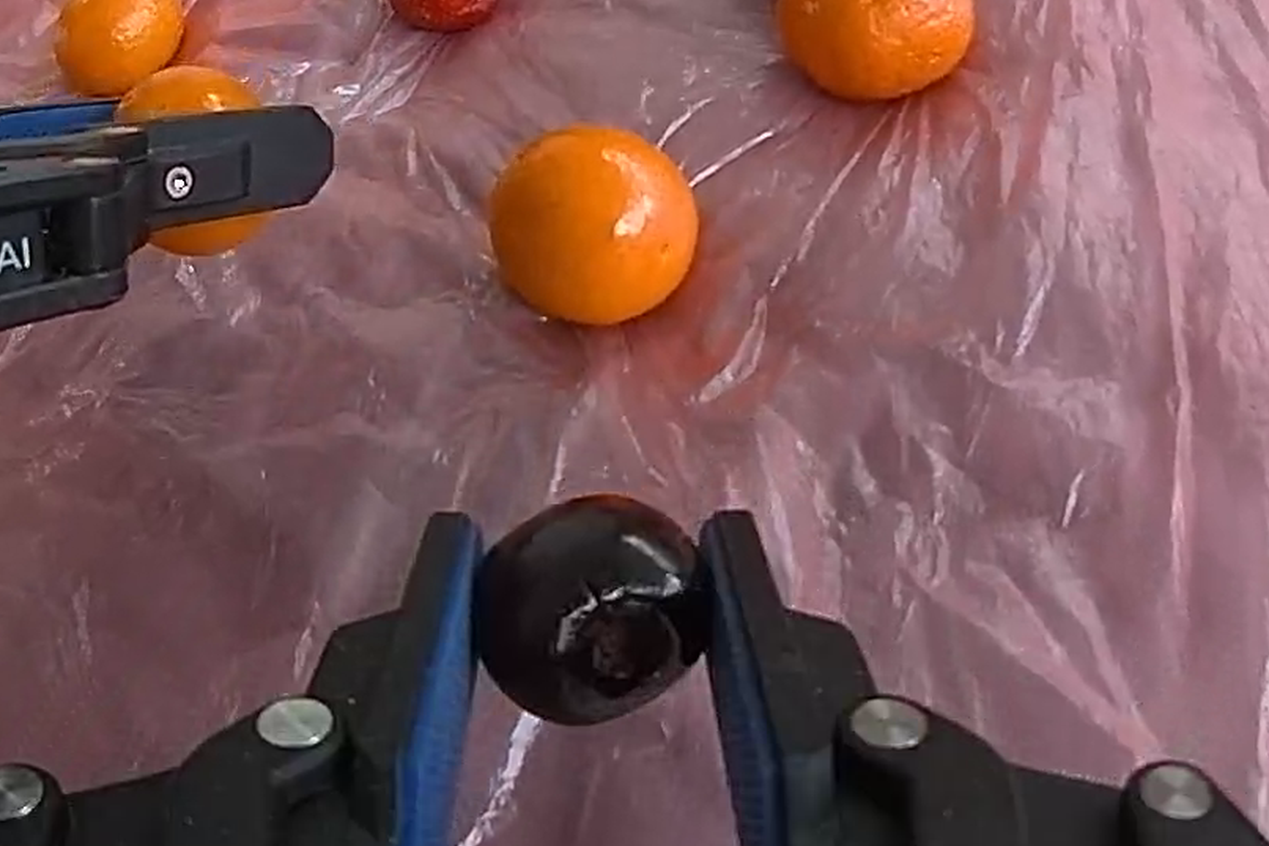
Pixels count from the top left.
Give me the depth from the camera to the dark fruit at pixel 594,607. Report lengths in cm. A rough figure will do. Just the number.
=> 11
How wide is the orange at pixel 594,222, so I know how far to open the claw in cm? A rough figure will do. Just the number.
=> 4
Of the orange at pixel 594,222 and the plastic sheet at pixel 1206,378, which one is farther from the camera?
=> orange
